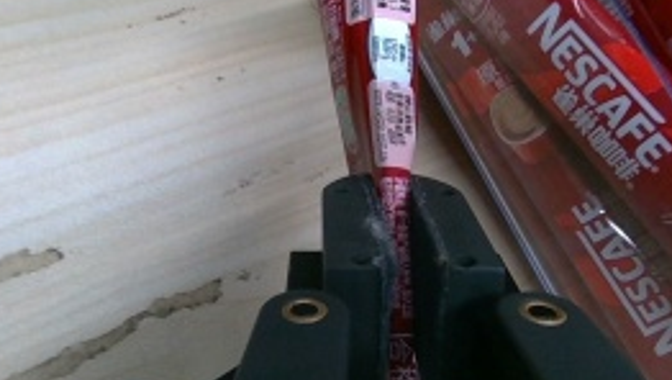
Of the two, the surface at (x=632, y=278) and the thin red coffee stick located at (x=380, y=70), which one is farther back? surface at (x=632, y=278)
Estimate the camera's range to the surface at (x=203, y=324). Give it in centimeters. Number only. 13
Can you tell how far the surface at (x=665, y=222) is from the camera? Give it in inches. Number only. 4
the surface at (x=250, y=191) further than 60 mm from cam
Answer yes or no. yes
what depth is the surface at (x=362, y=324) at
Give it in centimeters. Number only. 8
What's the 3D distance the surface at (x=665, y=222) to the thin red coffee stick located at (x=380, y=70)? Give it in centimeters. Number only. 6
